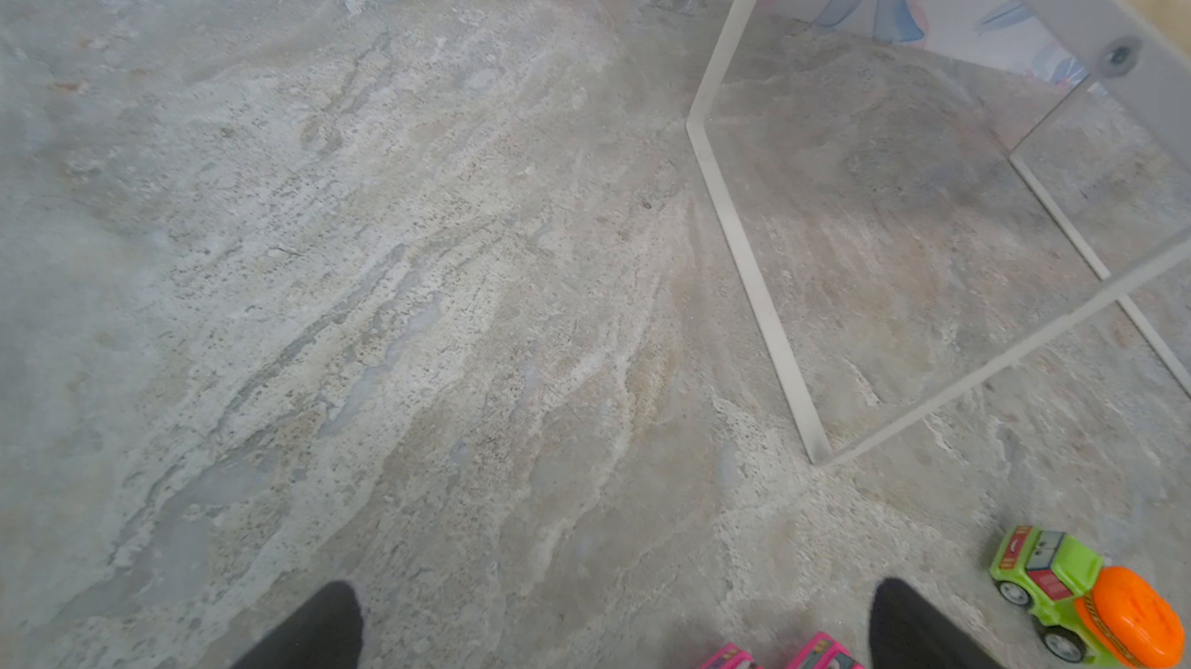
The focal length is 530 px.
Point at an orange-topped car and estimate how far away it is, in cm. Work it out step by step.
Position in the image: (1106, 621)
Edges: (1058, 657), (1111, 566)
Span in pixels = sqrt((1111 - 1058)^2 + (657 - 566)^2) = 105 px
Physical span: about 4.1 cm
Distance from the camera = focal length * physical span / span in pixels = 530 * 4.1 / 105 = 20.7 cm
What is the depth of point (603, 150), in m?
0.299
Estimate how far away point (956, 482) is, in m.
0.245
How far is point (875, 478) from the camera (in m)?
0.234
